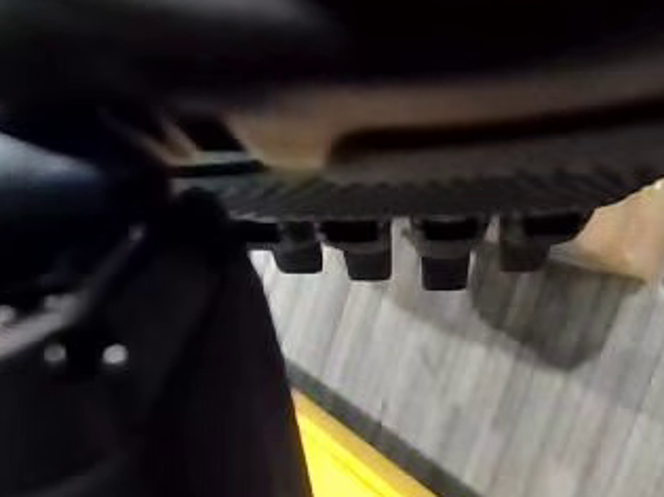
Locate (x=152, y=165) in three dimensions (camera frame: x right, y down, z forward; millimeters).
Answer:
(-16, -7, 59)

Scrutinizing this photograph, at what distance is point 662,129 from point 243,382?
45 mm

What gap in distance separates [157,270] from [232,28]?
21 mm

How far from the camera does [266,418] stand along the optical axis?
6.8 cm

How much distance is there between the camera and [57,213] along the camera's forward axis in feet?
0.18

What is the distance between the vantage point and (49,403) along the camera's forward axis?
48mm

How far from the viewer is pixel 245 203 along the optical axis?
0.235 feet

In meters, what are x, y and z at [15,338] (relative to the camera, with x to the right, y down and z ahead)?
(-0.023, 0.007, 0.048)

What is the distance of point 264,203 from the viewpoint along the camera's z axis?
72mm

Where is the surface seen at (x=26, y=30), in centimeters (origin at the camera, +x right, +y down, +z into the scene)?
(-2.2, -1.6, 4.9)

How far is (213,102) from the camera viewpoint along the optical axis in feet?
0.17

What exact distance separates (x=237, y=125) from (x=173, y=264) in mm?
14

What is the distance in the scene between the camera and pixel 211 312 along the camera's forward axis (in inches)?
2.39

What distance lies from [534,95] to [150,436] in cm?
4.2

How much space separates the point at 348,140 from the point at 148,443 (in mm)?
31

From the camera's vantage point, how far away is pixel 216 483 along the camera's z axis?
59 mm

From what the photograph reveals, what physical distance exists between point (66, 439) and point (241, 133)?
2.8cm

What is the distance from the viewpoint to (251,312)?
67 millimetres
